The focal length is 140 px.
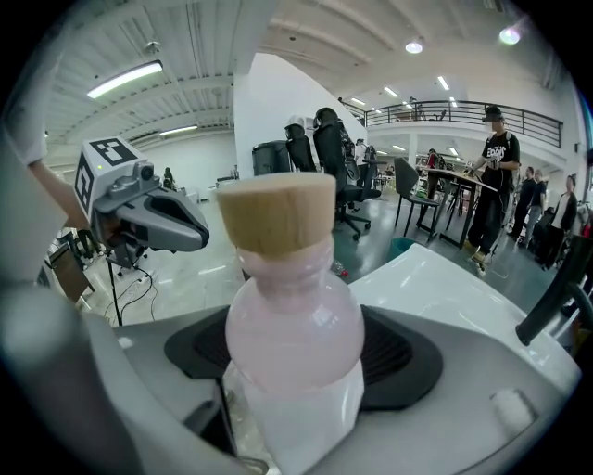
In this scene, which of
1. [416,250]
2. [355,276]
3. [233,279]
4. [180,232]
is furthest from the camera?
[233,279]

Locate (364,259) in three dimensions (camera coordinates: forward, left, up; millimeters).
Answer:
(1042, -536, -179)

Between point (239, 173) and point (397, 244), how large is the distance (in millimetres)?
2373

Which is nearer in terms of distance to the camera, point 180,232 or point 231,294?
point 180,232

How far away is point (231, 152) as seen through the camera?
4100 mm

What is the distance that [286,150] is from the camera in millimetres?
1805

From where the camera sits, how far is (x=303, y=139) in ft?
4.43

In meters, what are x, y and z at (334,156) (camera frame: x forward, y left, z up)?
(1.029, -0.308, 0.658)

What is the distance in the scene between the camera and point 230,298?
102.9cm

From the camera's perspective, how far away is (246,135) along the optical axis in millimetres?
2003

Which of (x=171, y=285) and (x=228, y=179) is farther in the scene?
(x=228, y=179)

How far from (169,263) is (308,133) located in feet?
11.87

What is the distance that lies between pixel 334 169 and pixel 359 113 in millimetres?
6413

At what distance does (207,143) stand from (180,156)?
98.3 cm

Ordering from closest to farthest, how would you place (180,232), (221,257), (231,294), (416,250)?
(180,232)
(416,250)
(231,294)
(221,257)

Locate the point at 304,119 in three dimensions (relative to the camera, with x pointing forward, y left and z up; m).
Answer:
(2.631, -0.163, 2.682)

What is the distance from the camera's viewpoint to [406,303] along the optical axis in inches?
6.50

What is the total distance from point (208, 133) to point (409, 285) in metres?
5.66

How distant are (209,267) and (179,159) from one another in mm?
4524

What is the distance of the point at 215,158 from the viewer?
3.94 meters

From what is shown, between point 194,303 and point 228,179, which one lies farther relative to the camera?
point 228,179

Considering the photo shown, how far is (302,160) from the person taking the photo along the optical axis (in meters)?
1.52

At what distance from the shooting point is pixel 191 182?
150.51 inches
